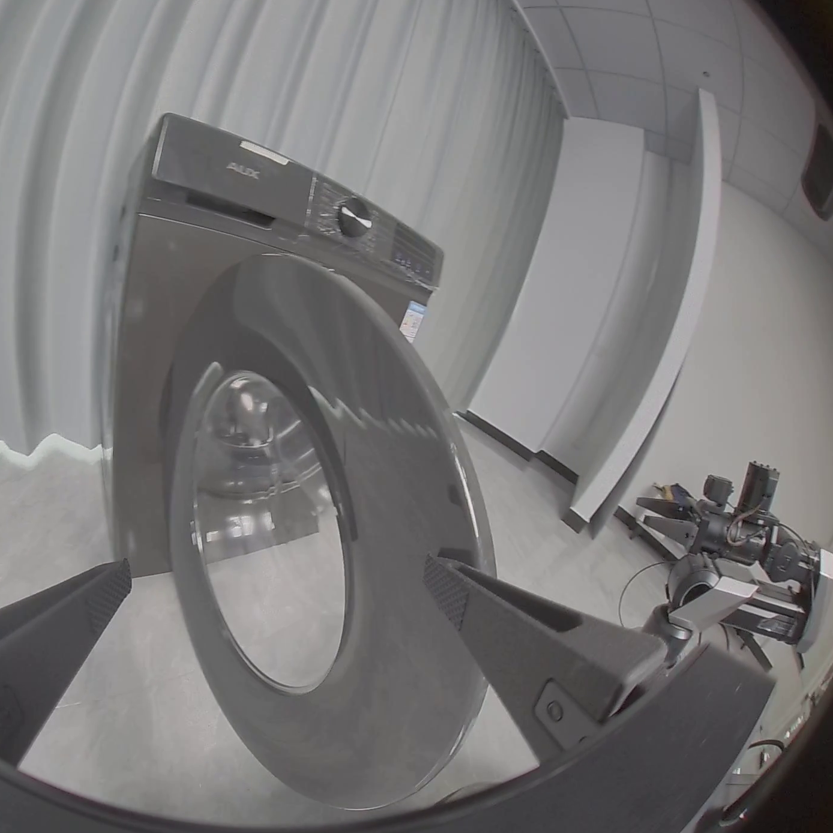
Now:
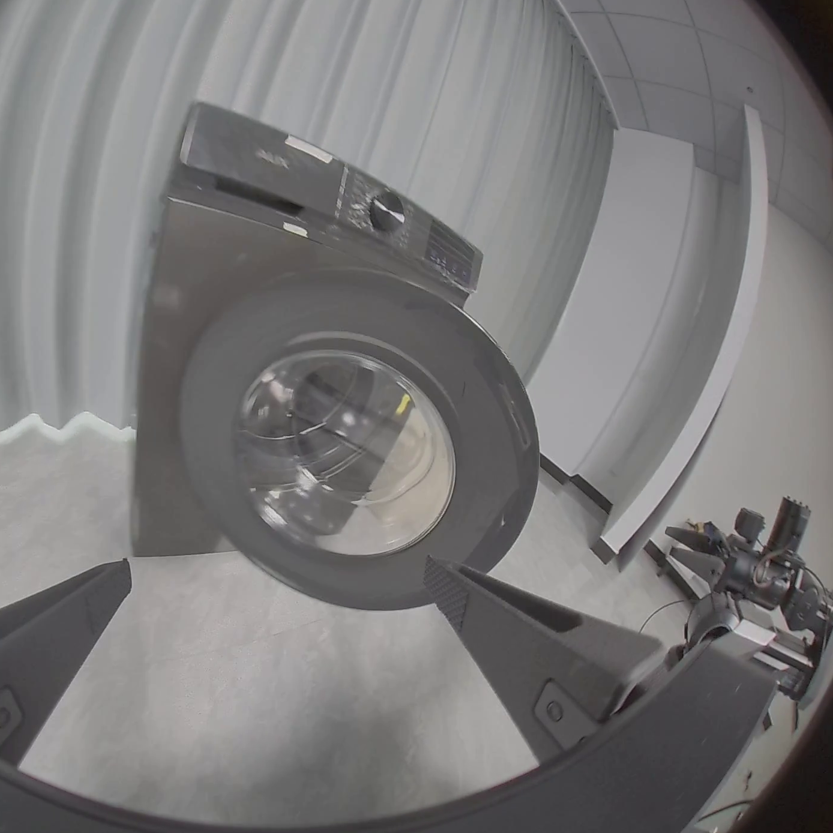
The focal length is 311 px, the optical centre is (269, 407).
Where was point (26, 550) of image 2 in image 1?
[8, 583]
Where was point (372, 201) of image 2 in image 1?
[340, 209]
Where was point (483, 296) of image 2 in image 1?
[443, 290]
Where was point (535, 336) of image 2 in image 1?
[491, 324]
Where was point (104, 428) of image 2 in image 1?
[73, 450]
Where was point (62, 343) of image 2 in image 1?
[23, 363]
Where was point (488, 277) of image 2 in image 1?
[449, 273]
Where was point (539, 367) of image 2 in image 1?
[497, 353]
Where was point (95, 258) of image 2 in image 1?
[54, 273]
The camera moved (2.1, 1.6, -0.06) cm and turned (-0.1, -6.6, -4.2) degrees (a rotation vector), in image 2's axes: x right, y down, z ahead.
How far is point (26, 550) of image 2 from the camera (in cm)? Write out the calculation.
Match in image 1: (8, 583)
Lens distortion: too large to triangulate
Estimated depth ≈ 55.8 cm
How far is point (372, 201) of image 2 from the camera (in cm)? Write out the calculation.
Match in image 1: (340, 209)
Lens distortion: too large to triangulate
Estimated depth ≈ 38.3 cm
